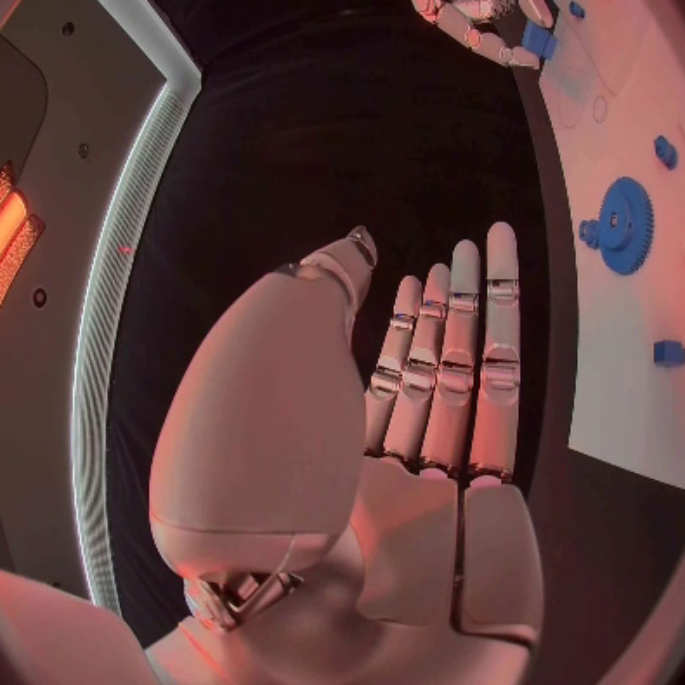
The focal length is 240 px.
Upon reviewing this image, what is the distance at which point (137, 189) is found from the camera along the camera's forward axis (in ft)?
3.04

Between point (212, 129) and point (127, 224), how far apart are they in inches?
25.62

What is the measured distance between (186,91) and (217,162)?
0.82m

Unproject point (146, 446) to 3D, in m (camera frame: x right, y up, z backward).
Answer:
(-0.807, -0.368, -0.747)

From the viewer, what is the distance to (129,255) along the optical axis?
3.060ft

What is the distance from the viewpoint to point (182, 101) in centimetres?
98.9

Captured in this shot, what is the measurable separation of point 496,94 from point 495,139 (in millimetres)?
227

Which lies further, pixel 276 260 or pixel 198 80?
pixel 198 80

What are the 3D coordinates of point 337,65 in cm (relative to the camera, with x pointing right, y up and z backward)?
(-1.2, 99.4, -76.5)

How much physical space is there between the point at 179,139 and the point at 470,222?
1.59 m

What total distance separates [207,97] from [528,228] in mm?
1729

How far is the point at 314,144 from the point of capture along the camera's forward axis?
0.72 metres

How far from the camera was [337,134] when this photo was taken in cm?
70.9

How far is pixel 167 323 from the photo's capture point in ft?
2.63

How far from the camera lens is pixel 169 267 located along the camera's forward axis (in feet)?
2.77

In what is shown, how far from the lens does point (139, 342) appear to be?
2.755ft

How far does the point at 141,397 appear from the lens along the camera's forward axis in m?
0.80

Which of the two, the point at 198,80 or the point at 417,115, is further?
the point at 198,80

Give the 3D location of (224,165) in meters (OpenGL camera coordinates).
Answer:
(-0.515, 0.613, -0.834)

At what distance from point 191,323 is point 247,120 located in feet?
2.58

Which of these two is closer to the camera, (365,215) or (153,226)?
(365,215)
